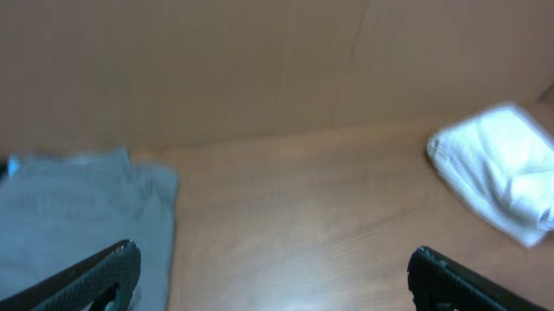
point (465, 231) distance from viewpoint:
546 mm
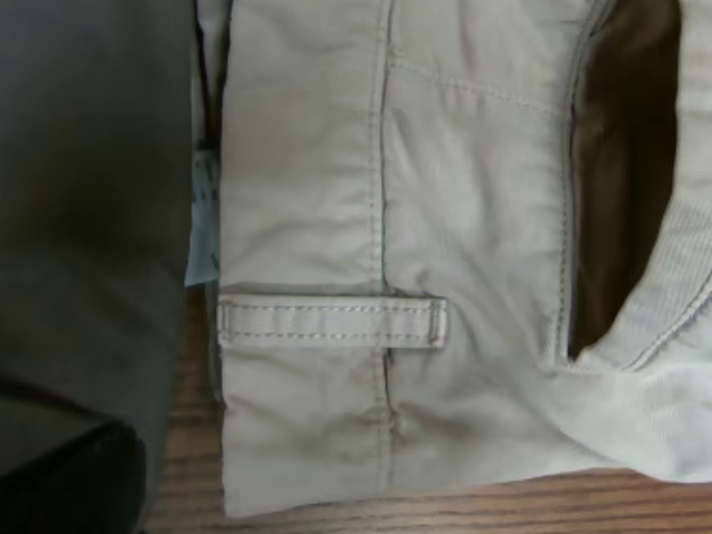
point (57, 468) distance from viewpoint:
82 mm
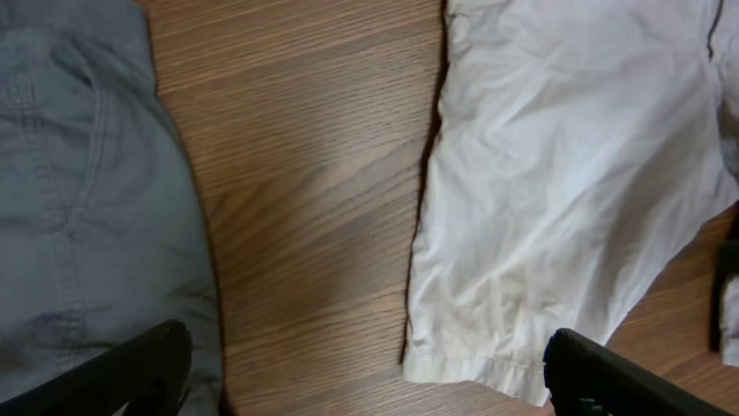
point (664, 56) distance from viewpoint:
344 mm
